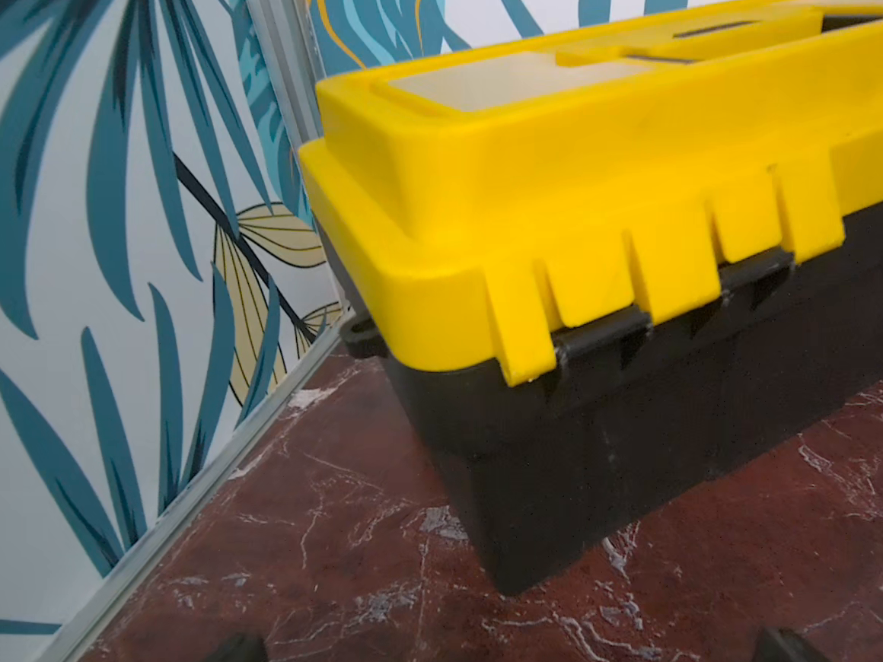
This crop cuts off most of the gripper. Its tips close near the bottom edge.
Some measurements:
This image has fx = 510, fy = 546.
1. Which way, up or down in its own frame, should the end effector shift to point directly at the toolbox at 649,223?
up
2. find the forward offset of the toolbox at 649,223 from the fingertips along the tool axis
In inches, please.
2.9
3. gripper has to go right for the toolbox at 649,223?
yes
